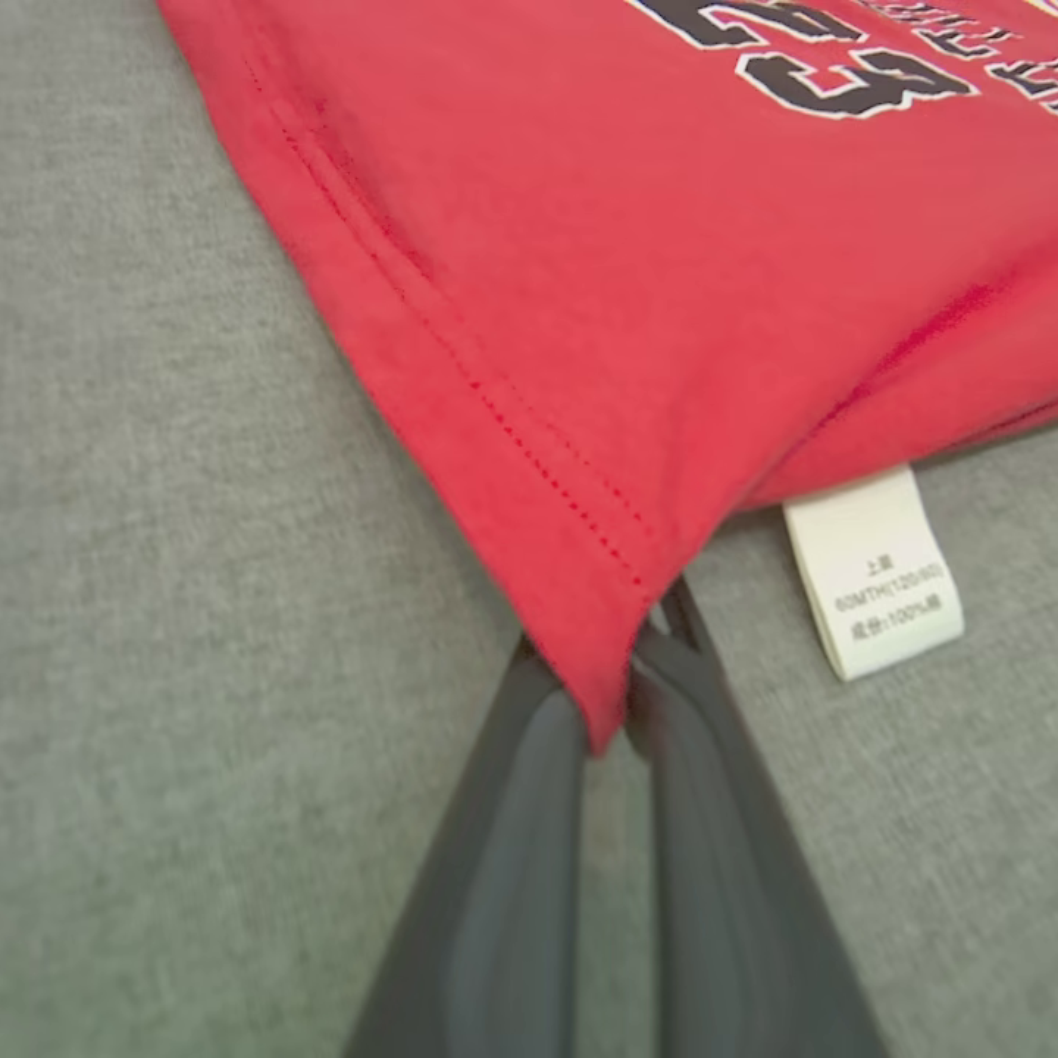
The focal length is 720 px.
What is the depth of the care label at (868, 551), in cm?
11.4
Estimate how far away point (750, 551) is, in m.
0.12
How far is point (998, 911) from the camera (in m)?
0.10
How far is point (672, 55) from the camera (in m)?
0.19
